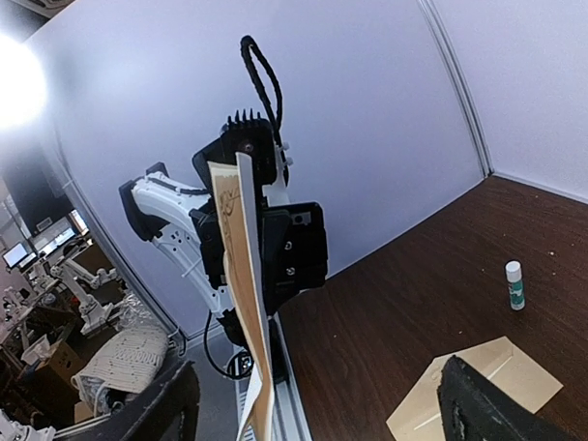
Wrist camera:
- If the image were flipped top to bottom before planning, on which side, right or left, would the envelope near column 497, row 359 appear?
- right
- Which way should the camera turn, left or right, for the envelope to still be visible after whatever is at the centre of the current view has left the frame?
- right
